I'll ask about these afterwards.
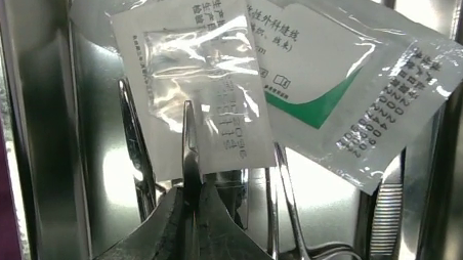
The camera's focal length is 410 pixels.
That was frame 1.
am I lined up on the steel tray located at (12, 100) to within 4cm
No.
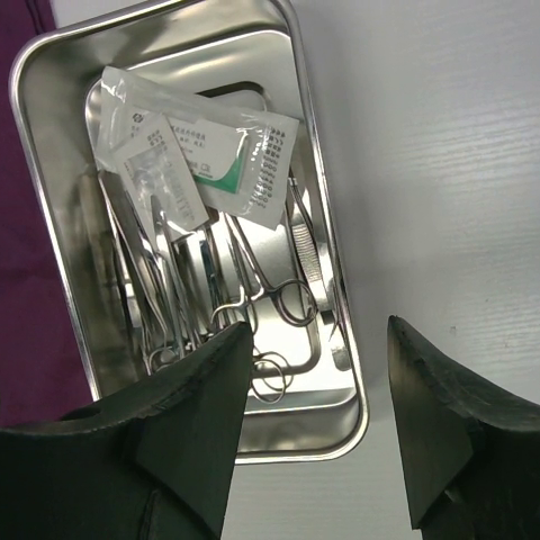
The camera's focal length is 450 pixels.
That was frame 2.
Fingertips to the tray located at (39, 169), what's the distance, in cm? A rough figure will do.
19
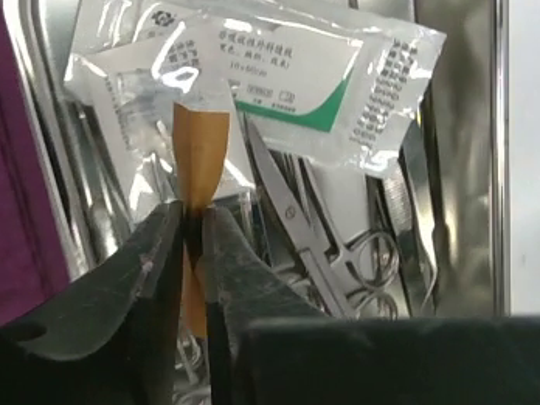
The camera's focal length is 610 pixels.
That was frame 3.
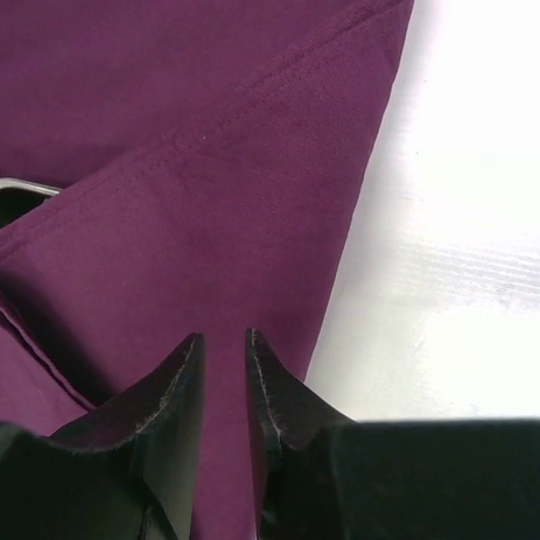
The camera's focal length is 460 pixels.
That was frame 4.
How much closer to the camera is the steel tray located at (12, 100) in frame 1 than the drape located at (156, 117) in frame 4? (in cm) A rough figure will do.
10
